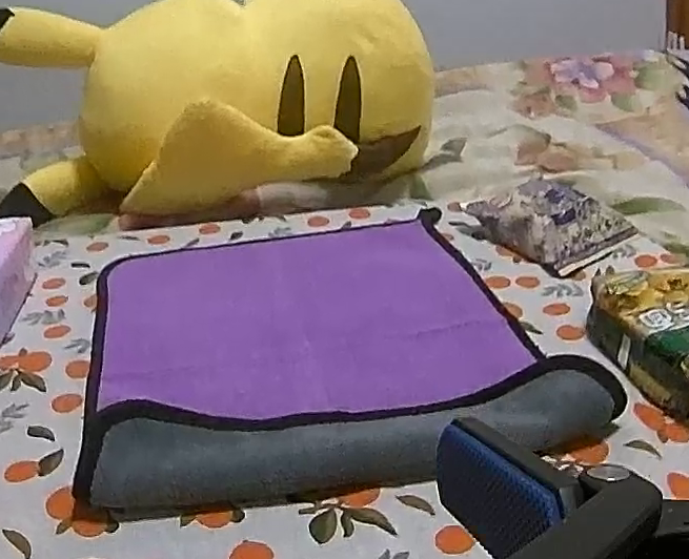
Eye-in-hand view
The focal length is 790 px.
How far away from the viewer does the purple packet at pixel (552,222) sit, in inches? 25.8 inches
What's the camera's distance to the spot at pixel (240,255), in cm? 67.2 centimetres
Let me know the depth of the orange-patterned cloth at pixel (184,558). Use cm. 36.3 centimetres
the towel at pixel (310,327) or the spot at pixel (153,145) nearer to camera the towel at pixel (310,327)
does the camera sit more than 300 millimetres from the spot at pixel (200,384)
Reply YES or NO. YES
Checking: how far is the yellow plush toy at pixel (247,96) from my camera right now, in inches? 30.9 inches
